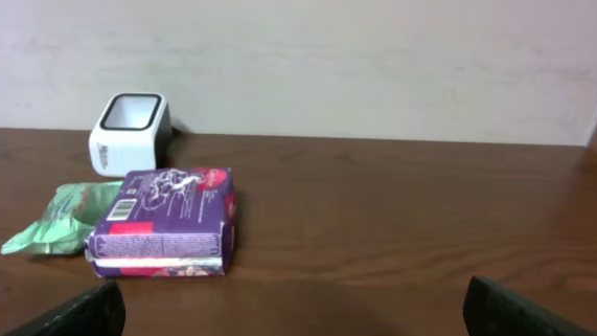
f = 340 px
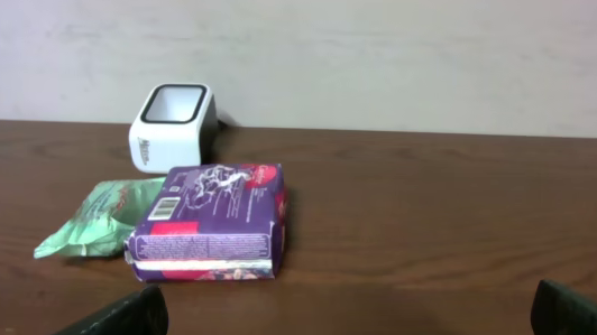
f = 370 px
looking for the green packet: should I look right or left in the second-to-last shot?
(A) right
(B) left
(B)
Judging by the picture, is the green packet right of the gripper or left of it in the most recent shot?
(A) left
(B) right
(A)
